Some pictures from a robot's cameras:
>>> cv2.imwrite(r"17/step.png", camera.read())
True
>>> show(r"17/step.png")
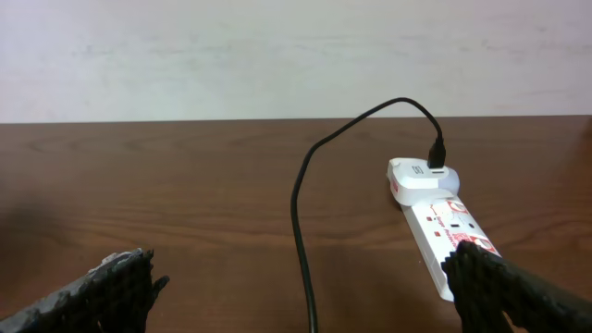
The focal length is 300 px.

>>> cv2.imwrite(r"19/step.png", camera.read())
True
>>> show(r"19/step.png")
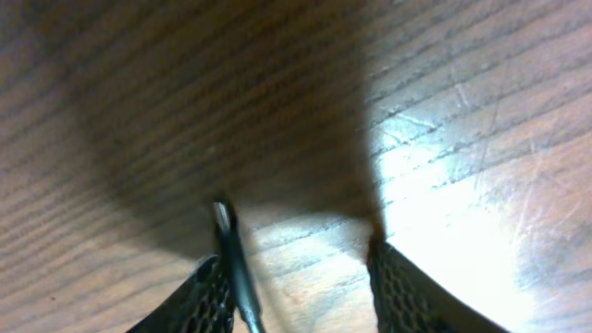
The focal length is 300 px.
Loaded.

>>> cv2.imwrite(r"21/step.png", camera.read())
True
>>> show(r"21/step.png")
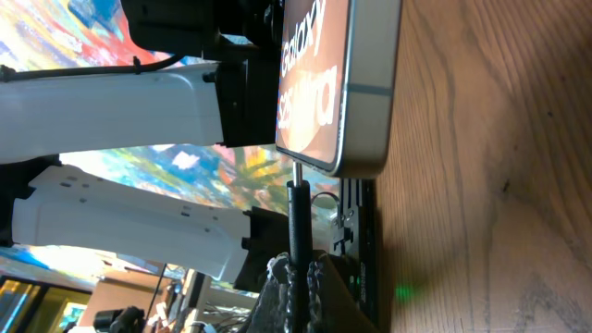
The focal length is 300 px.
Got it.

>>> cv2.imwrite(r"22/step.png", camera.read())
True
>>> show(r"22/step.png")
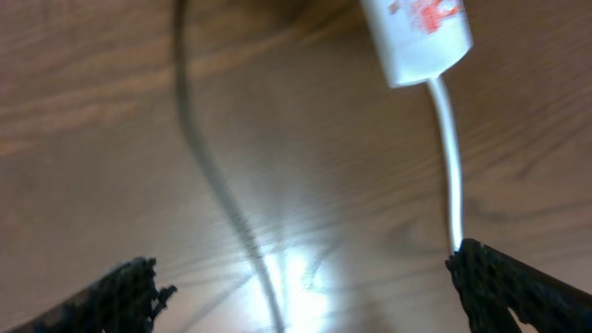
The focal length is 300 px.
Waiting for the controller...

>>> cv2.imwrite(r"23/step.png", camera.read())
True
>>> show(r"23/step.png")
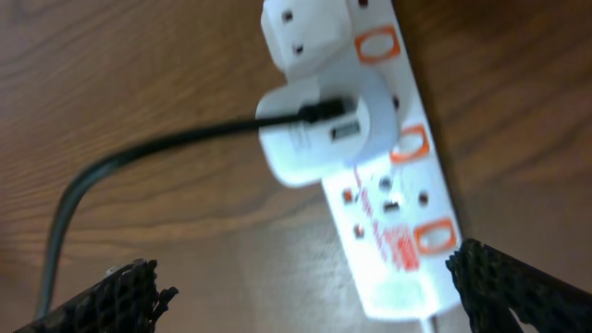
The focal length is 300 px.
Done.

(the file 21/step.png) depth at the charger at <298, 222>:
0.09 m.
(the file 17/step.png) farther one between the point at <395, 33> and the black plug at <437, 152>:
The point at <395, 33>.
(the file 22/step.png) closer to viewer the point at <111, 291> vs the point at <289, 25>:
The point at <111, 291>.
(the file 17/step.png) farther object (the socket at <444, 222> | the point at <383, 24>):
The point at <383, 24>.
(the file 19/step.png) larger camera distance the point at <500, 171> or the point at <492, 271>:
The point at <492, 271>.
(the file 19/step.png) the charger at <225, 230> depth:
0.09 m.
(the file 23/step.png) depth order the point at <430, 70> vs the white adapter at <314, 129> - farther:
The point at <430, 70>.
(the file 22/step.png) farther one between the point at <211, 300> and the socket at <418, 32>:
The point at <211, 300>.
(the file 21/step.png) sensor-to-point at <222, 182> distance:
1.37 m.
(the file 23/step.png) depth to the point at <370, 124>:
0.13 m.
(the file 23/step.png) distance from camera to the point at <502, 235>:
0.18 m.
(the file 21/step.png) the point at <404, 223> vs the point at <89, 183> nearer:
The point at <89, 183>.
